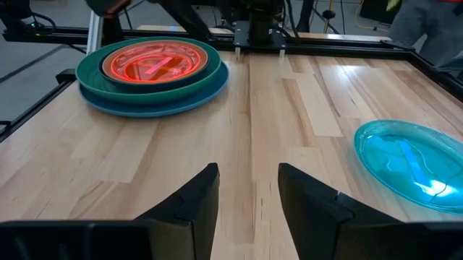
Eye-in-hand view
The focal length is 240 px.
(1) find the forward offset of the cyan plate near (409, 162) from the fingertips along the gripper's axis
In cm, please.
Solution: about 17.4 cm
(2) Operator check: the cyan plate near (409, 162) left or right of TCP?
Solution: right
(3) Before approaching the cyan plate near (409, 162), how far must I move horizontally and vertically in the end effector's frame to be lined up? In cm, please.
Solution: right by 22.2 cm; down by 9.0 cm
